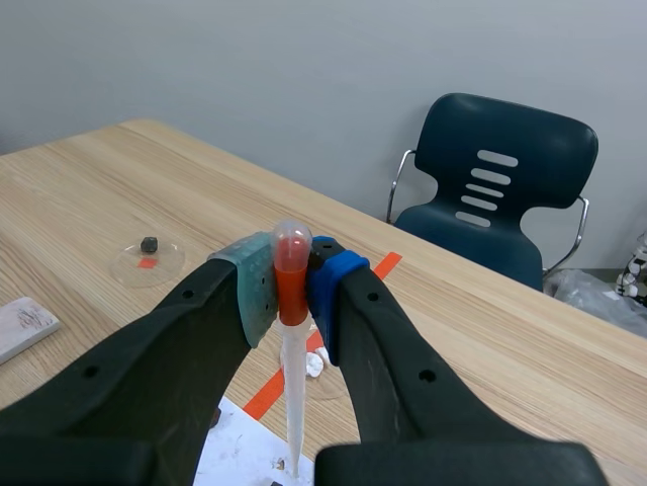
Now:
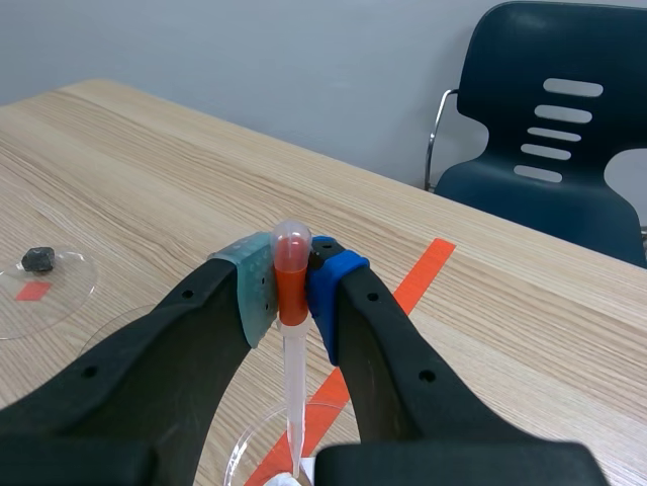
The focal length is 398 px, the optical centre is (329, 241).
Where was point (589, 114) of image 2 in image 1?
[509, 179]
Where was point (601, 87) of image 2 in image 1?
[516, 160]
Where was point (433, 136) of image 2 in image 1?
[395, 183]
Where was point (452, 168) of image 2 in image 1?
[409, 209]
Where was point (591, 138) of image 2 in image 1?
[511, 196]
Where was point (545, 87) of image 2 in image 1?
[478, 156]
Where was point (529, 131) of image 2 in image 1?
[467, 186]
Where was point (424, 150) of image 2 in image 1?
[387, 193]
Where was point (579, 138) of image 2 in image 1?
[502, 195]
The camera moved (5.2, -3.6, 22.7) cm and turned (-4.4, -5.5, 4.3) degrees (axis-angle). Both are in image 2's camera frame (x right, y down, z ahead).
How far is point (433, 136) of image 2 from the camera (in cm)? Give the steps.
Same point in image 1: (395, 183)
Lens distortion: small
With the camera's turn undone = (395, 183) rotated by (4.4, 5.5, -4.3) degrees = (430, 143)
Disparity in y = 143 - 136 = 7 px, too small to triangulate
Depth by eye ≈ 87.0 cm
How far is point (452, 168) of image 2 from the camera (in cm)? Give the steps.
Same point in image 1: (409, 209)
Lens distortion: small
With the camera's turn undone = (409, 209) rotated by (4.4, 5.5, -4.3) degrees = (447, 169)
Disparity in x = 447 - 452 = -5 px, too small to triangulate
Depth by eye ≈ 100.1 cm
